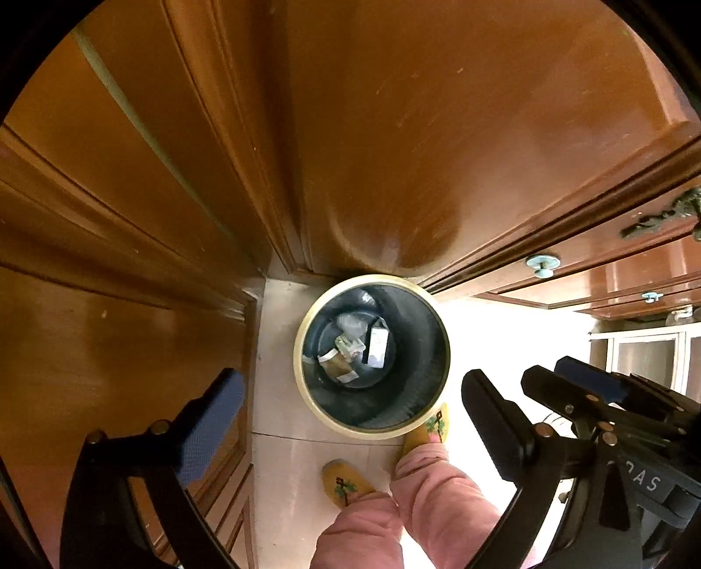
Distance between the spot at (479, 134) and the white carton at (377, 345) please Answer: Roughly 46.3 centimeters in a straight line.
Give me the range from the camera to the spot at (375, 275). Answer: The camera is 37.6 centimeters from the spot at (375, 275).
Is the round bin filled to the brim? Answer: No, there are only a few items at the bottom of it.
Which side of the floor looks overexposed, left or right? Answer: The right side
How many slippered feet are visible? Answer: Two feet
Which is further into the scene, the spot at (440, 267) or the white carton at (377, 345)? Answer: Probably the white carton at (377, 345).
